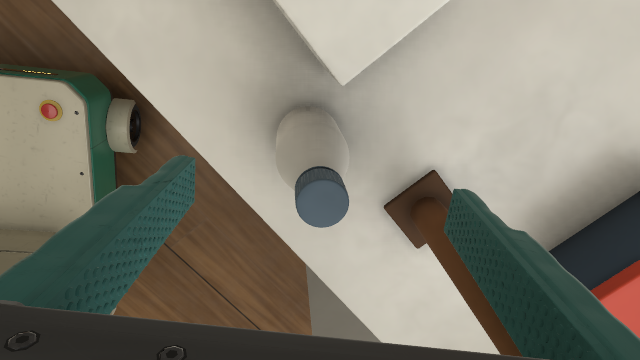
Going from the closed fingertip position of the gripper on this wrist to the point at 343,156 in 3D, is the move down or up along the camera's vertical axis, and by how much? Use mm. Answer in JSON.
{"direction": "up", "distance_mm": 21}

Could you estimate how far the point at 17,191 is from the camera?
3.164ft

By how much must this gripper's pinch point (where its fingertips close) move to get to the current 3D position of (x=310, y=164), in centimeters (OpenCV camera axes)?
(-0.7, -1.6, 1.0)

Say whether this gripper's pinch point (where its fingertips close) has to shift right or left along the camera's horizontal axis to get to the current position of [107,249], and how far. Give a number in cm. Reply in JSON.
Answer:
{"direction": "left", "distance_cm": 6.3}

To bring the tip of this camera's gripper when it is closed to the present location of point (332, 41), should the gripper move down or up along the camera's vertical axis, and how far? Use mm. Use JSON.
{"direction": "up", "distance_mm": 81}

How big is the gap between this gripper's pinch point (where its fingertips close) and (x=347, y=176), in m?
0.126

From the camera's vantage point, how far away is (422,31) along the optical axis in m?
0.298

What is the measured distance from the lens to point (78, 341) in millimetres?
68

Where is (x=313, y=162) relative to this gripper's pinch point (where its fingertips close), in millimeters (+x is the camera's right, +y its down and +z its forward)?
(-5, -17, 11)

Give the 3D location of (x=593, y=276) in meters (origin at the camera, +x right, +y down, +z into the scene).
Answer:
(0.217, 0.077, 0.326)

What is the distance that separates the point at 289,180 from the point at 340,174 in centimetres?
3.0

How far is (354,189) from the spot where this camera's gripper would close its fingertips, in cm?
13.1

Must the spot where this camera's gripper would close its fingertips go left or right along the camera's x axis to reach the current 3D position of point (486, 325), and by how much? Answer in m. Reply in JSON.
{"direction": "right", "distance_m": 0.085}

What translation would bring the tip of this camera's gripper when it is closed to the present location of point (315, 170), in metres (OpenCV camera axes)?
(-0.004, -0.012, -0.004)

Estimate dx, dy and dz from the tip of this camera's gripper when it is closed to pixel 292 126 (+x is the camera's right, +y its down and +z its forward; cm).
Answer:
(-1.9, -4.1, 5.2)

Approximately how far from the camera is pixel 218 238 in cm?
129.3

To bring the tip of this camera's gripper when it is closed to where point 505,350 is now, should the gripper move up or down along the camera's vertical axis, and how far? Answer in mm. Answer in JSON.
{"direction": "down", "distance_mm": 74}

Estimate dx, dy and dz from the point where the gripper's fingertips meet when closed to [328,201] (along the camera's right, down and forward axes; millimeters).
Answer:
(2, 3, -12)

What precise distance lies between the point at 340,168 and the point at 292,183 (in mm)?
28

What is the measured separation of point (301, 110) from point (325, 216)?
0.386 feet
